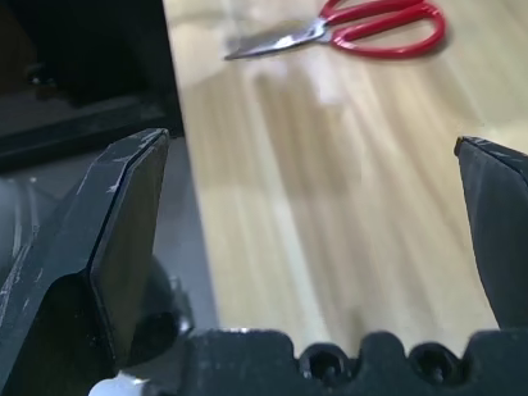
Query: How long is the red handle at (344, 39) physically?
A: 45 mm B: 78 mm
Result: B
